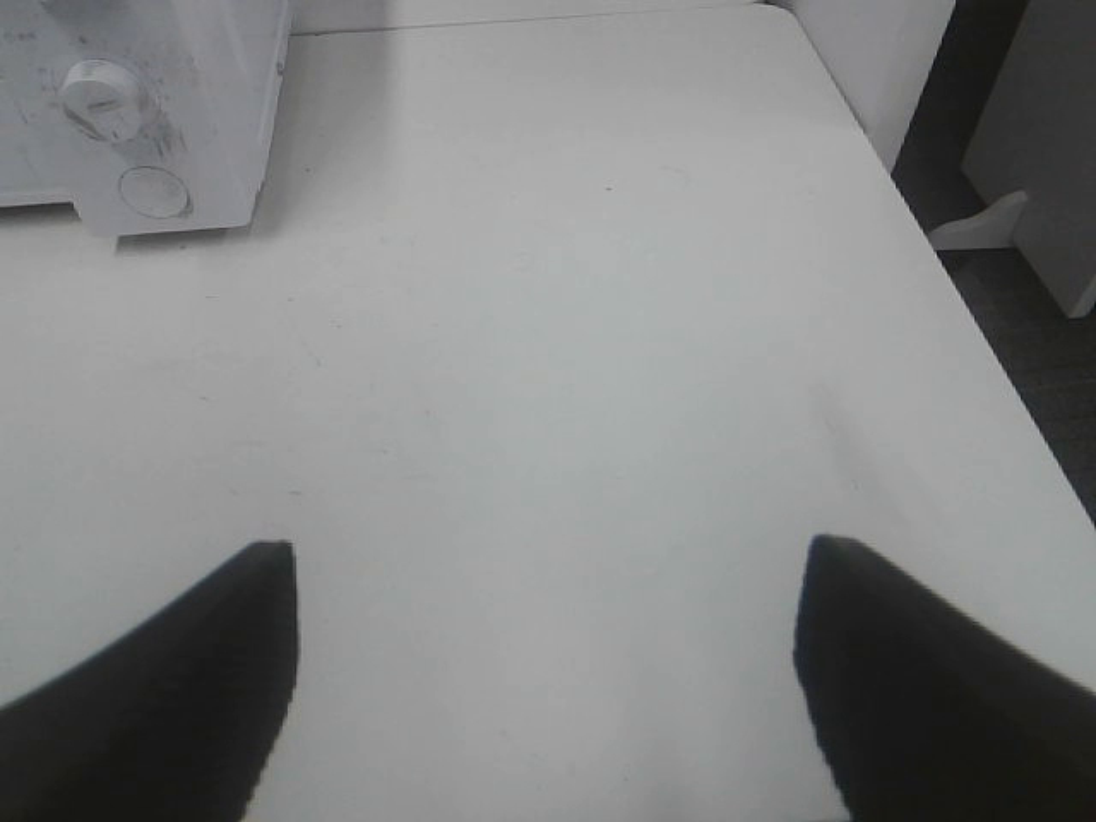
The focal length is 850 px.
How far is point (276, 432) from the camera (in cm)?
43.0
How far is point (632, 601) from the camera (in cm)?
36.7
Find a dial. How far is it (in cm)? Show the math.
Location: (103, 95)
Opposite edges: (79, 126), (132, 73)
Size in pixels = √((132 - 79)² + (126 - 73)²) = 75 px
Physical size ≈ 3.8 cm
Depth = focal length · physical size / size in pixels = 850 · 3.8 / 75 = 43.1 cm
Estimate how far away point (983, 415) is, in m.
0.43
